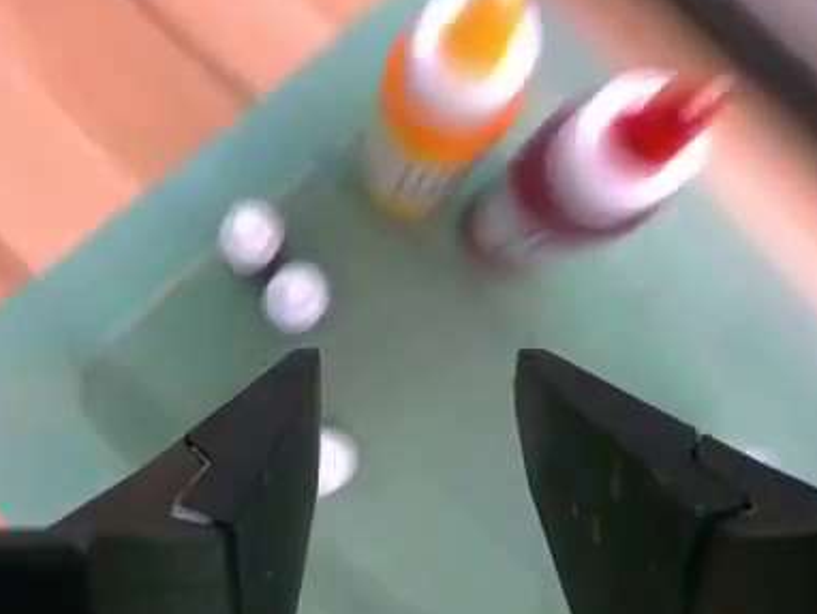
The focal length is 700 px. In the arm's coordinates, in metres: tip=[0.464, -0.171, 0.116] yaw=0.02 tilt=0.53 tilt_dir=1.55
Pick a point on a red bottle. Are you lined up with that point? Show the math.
Red bottle: at (595, 165)
Going straight down, the gripper lands at: (392, 391)
Error right in the image ≈ 0.039 m
Error up in the image ≈ 0.048 m
Image right, in the arm's axes = (cos(yaw), sin(yaw)) = (cos(0.02), sin(0.02)) = (1.000, 0.020)
Image up, in the arm's axes = (-sin(yaw), cos(yaw)) = (-0.020, 1.000)
Move = error right * image right + error up * image up = 0.039 * (1.000, 0.020) + 0.048 * (-0.020, 1.000) = (0.038, 0.049) m
New position = tip + move = (0.464, -0.171) + (0.038, 0.049) = (0.502, -0.122) m
Distance to move = sqrt(0.038^2 + 0.049^2) = 0.062 m
Lined up (within 0.02 m)? 0.062 >= 0.02, so no
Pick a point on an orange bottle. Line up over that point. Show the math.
Orange bottle: at (450, 90)
Going straight down, the gripper lands at: (392, 391)
Error right in the image ≈ 0.008 m
Error up in the image ≈ 0.065 m
Image right, in the arm's axes = (cos(yaw), sin(yaw)) = (cos(0.02), sin(0.02)) = (1.000, 0.020)
Image up, in the arm's axes = (-sin(yaw), cos(yaw)) = (-0.020, 1.000)
Move = error right * image right + error up * image up = 0.008 * (1.000, 0.020) + 0.065 * (-0.020, 1.000) = (0.007, 0.065) m
New position = tip + move = (0.464, -0.171) + (0.007, 0.065) = (0.471, -0.106) m
Distance to move = sqrt(0.007^2 + 0.065^2) = 0.065 m
Lined up before moving (within 0.02 m)? 0.065 >= 0.02, so no
